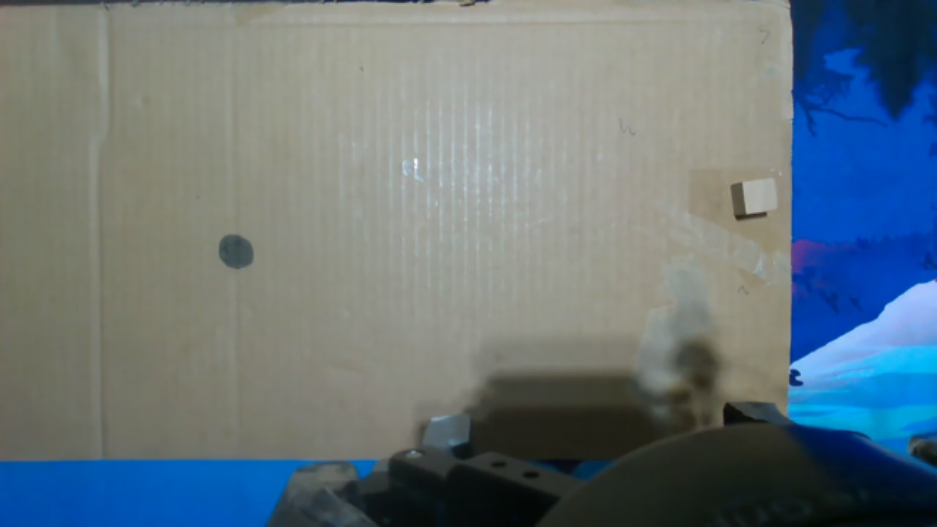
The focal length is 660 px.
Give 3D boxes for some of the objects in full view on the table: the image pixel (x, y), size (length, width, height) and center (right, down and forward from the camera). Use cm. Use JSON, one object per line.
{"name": "wooden cube", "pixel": [753, 198], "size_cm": [2.1, 2.1, 2.5], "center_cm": [17.4, -4.0, 40.6]}

